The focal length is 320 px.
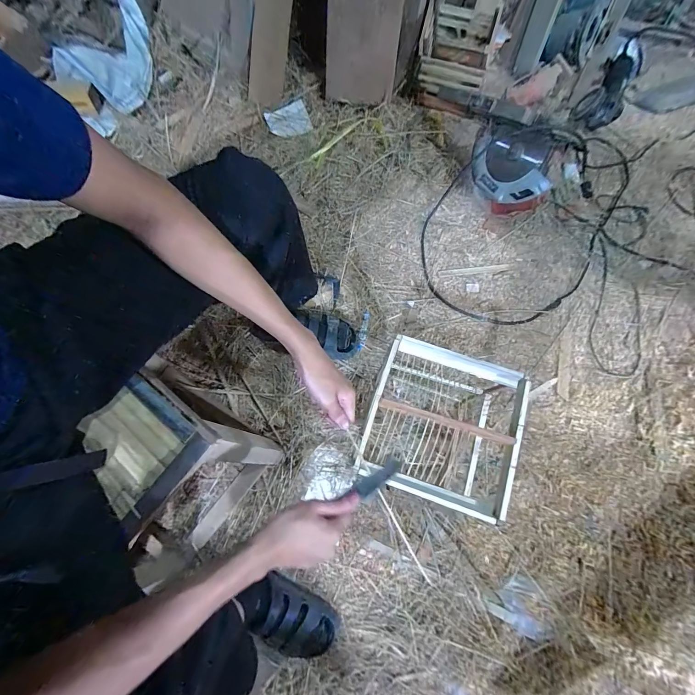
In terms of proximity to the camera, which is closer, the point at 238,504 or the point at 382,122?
the point at 238,504

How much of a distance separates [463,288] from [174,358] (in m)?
0.788

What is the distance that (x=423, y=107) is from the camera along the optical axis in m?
1.017

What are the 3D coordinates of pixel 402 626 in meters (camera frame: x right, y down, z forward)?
(0.118, 0.598, 0.692)

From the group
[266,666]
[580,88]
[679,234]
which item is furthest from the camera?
[580,88]

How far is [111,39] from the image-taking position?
120.1 cm

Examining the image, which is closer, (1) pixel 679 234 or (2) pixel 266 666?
(2) pixel 266 666

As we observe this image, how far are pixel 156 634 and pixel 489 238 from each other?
1042 mm

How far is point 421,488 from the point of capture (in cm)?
46.5

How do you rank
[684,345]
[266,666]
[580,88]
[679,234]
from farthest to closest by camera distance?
[580,88] > [679,234] > [684,345] > [266,666]

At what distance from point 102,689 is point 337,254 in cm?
85.4

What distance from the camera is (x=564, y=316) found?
2.932ft

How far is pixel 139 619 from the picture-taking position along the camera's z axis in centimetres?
30.1

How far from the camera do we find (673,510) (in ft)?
2.445

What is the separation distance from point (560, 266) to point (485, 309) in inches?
10.06

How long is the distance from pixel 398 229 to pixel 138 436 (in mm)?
802

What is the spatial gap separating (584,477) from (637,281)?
564mm

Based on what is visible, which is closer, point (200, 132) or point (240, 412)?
point (240, 412)

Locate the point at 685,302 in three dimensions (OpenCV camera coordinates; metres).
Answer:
(0.909, -0.122, 0.868)

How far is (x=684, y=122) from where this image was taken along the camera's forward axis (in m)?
0.975

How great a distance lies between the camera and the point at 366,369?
846 mm

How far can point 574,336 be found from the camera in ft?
2.897

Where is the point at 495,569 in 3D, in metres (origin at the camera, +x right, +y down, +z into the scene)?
(0.328, 0.493, 0.717)
